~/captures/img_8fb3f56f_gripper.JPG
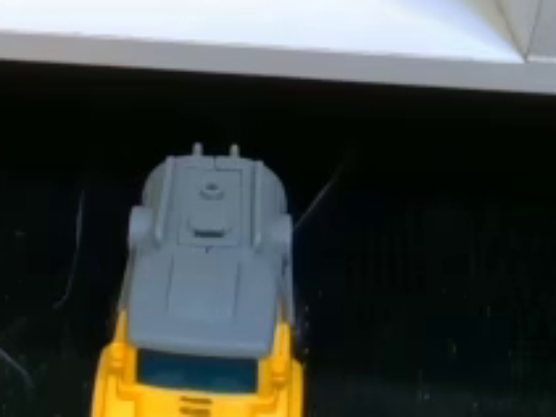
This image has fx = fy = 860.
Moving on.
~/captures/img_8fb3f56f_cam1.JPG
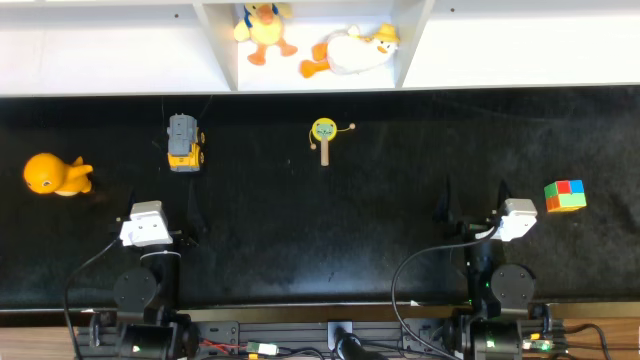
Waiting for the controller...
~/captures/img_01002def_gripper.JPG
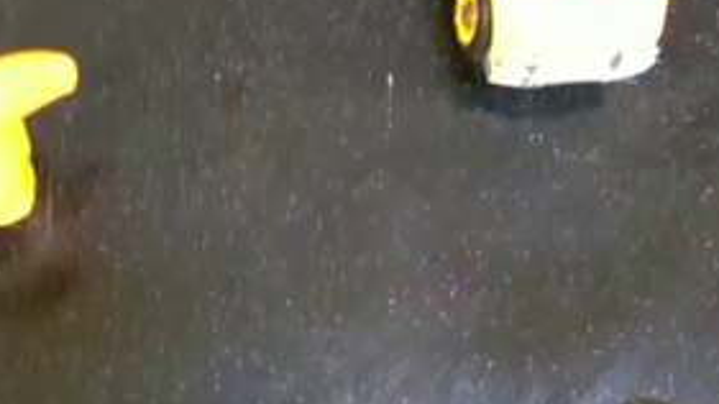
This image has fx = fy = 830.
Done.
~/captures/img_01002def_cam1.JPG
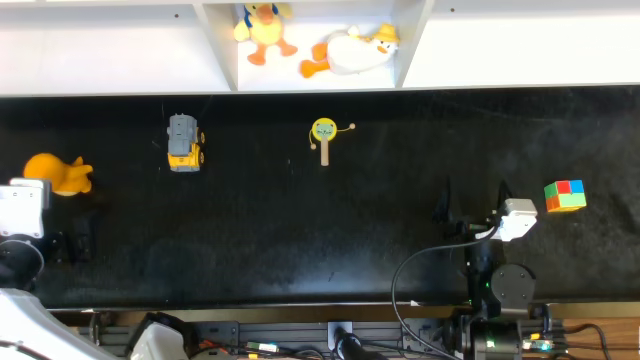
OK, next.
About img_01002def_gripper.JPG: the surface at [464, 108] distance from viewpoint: 32 cm
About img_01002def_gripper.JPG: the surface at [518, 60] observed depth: 30 cm
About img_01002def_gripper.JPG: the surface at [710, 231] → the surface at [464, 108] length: 9 cm
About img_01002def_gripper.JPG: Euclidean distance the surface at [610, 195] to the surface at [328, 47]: 11 cm
